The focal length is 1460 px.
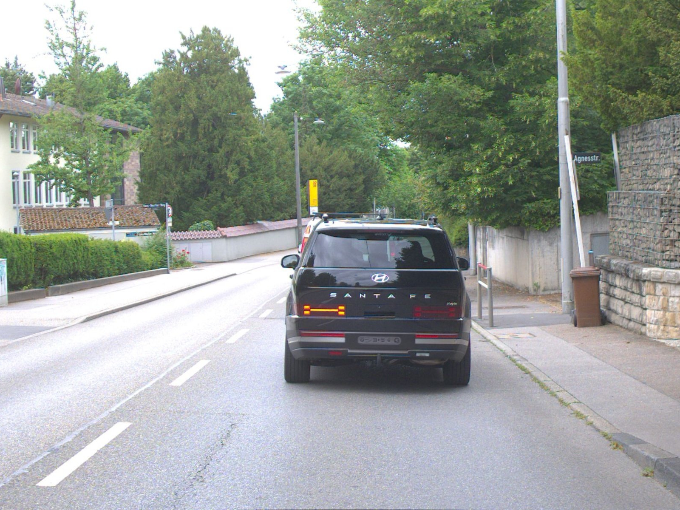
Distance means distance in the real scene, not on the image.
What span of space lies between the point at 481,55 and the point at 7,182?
159ft

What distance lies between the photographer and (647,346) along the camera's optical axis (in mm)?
18804

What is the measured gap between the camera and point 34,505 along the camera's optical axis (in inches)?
322

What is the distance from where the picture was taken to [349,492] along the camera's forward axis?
876 centimetres

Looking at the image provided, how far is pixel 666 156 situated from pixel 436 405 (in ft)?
28.5

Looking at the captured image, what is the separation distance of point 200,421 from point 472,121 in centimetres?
2216

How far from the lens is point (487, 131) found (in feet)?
117

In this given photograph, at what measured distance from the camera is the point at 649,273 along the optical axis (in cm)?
1977

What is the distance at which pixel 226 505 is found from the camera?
8258mm

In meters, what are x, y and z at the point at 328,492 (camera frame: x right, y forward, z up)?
(-0.07, 8.76, -1.42)

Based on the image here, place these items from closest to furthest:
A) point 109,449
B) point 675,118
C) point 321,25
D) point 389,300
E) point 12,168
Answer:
point 109,449 → point 389,300 → point 675,118 → point 321,25 → point 12,168

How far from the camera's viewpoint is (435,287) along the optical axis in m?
13.8

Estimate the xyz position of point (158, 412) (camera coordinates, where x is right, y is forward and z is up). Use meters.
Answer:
(-1.56, 12.51, -1.34)

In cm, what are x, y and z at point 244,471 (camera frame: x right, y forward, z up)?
(-62, 946, -140)

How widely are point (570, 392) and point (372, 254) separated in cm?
273

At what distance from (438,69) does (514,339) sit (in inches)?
510

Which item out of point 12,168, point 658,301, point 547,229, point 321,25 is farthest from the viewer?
point 12,168

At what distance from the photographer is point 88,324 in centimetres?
2783

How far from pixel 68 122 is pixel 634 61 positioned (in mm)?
58997

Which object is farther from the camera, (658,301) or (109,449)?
(658,301)

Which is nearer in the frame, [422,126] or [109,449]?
[109,449]

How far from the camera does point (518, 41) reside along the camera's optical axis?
33777mm

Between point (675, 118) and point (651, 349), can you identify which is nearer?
point (651, 349)
